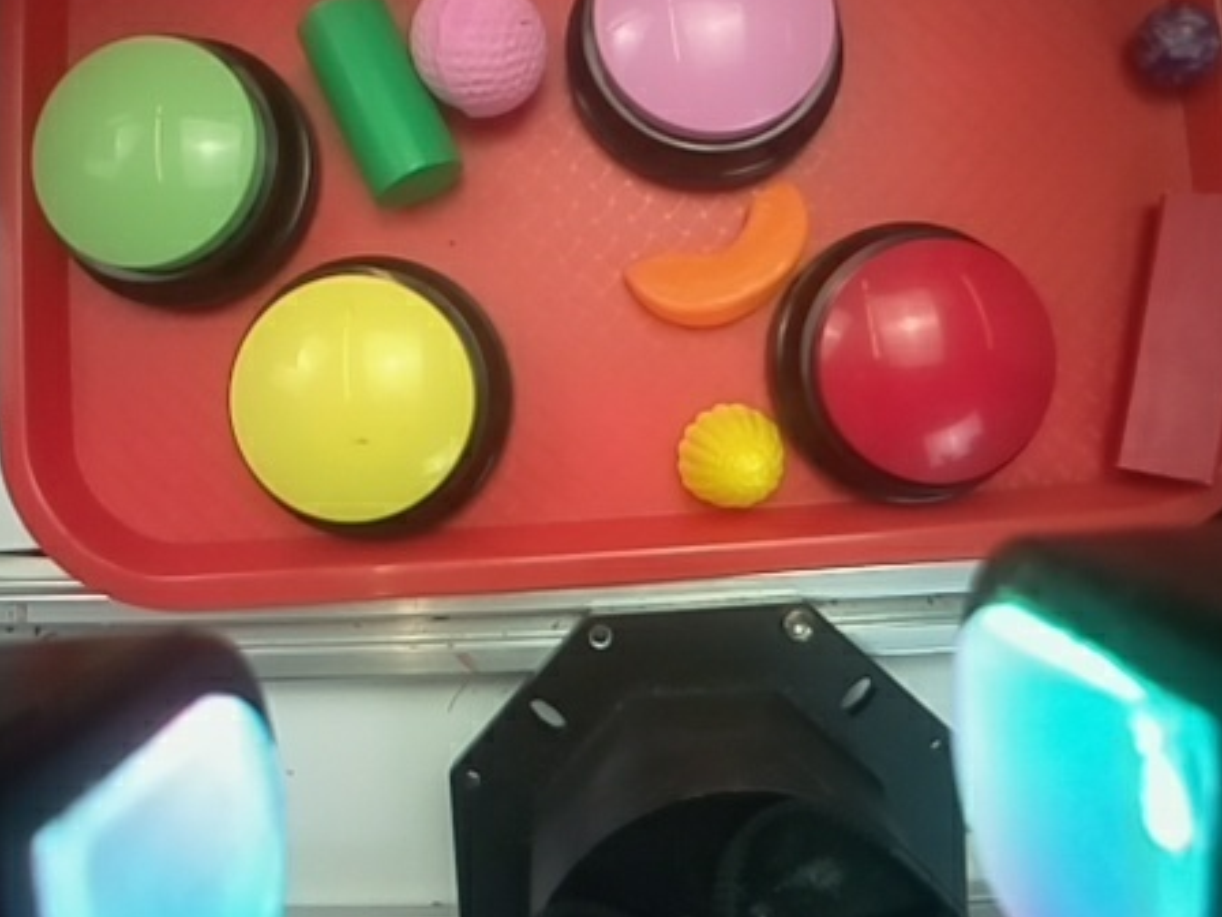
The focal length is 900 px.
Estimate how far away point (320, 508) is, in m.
0.253
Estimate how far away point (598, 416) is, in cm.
28.6
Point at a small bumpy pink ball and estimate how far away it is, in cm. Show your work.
Position in the image: (478, 45)
Edge pixels: (416, 14), (541, 76)
Size in pixels = sqrt((541 - 416)^2 + (76 - 14)^2) = 140 px
Physical size ≈ 4.0 cm
Depth = focal length * physical size / size in pixels = 900 * 4.0 / 140 = 25.7 cm
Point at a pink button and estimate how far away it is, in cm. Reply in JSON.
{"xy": [713, 28], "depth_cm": 26.0}
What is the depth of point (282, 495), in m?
0.253
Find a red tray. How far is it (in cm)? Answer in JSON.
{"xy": [69, 487], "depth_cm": 27.7}
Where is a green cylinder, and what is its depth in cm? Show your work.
Position in the image: (380, 96)
Edge pixels: (337, 118), (418, 79)
Size in pixels = sqrt((418 - 337)^2 + (118 - 79)^2) = 90 px
Physical size ≈ 2.7 cm
Depth = focal length * physical size / size in pixels = 900 * 2.7 / 90 = 27.0 cm
